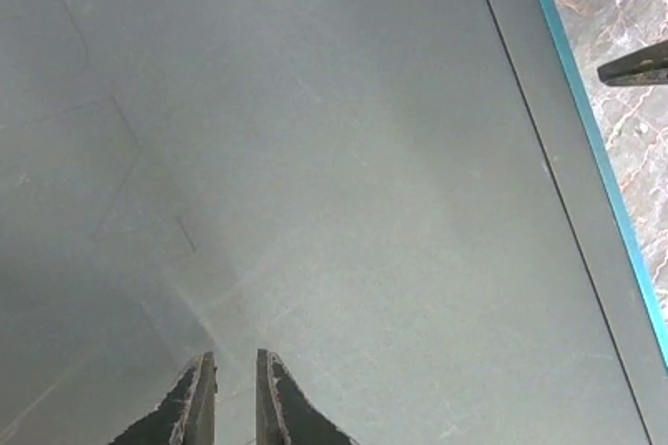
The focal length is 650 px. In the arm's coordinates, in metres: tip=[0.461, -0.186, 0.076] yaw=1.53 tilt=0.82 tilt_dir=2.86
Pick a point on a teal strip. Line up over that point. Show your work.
Teal strip: pixel (580, 95)
Where the gripper would land: (214, 352)
Gap right in the picture: about 0.111 m
Gap up in the picture: about 0.071 m
Picture right, in the arm's axes = (cos(yaw), sin(yaw)) = (cos(1.53), sin(1.53)) = (0.041, 0.999)
Picture up, in the arm's axes = (-sin(yaw), cos(yaw)) = (-0.999, 0.041)
Move = gap right * picture right + gap up * picture up = 0.111 * (0.041, 0.999) + 0.071 * (-0.999, 0.041) = (-0.066, 0.114) m
Target = tip + move = (0.461, -0.186) + (-0.066, 0.114) = (0.395, -0.072) m
Length of the move = sqrt((-0.066)^2 + 0.114^2) = 0.132 m
Lined up before the move (within 0.02 m)? 0.132 >= 0.02, so no
